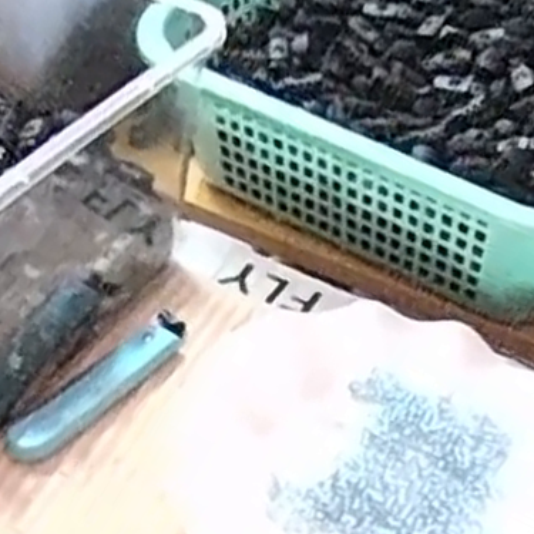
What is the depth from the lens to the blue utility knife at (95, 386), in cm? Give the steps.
Edges: (8, 456), (184, 322)
Physical span across the line of sight: about 10.8 cm
Span in the image = sqrt((184 - 8)^2 + (456 - 322)^2) = 221 px
Focal length: about 1000 px
Depth = focal length * physical span / span in the image = 1000 * 10.8 / 221 = 48.9 cm
